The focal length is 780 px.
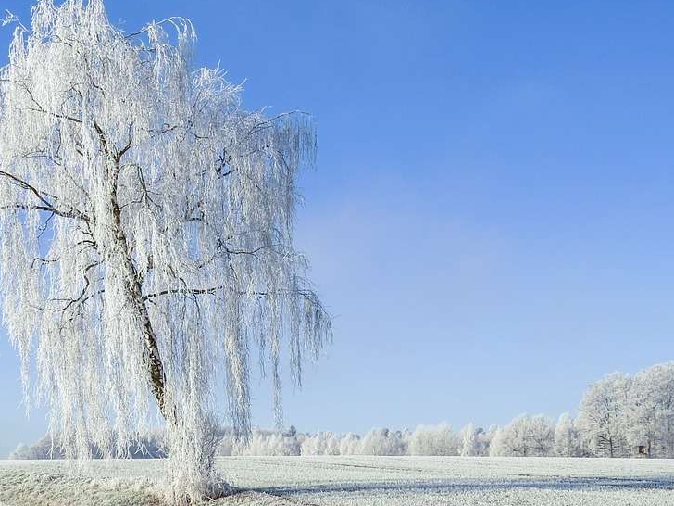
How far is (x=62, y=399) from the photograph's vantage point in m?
16.9

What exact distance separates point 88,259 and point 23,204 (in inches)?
80.6

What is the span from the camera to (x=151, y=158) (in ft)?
53.7

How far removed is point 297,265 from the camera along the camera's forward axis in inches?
697

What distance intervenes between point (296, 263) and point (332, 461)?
25.6m

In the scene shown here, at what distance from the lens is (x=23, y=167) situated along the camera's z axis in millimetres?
17143

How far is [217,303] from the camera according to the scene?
16495 millimetres

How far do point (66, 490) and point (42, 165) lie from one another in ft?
27.2

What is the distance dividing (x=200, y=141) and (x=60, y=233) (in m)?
3.75

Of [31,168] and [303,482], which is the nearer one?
[31,168]

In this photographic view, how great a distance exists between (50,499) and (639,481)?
18.6m

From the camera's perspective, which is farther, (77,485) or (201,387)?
(77,485)

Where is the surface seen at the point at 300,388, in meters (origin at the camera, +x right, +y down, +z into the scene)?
(-0.85, 3.06, 17.61)

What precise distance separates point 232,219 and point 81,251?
3420mm

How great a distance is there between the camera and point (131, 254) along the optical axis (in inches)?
621

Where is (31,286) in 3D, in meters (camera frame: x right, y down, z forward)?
(-6.89, 0.76, 16.95)

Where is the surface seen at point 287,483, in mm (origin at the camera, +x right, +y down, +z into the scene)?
(-1365, 6248, 21103)

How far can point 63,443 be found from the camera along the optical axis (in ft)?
55.5

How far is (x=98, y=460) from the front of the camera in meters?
19.1

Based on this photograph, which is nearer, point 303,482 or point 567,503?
point 567,503

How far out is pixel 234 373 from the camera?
54.3ft
